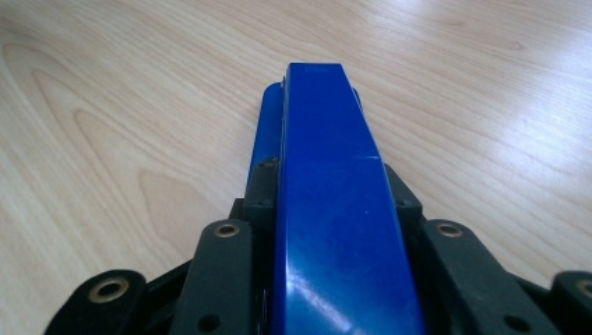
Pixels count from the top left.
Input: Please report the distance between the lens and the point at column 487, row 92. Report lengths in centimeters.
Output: 17 centimeters
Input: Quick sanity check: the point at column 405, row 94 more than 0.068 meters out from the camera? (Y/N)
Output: Y
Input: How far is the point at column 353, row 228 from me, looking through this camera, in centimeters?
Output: 7 centimeters
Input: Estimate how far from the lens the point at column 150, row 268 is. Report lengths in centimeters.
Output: 11 centimeters
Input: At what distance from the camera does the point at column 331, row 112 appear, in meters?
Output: 0.10 meters
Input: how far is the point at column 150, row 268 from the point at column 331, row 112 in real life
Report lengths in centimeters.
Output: 9 centimeters
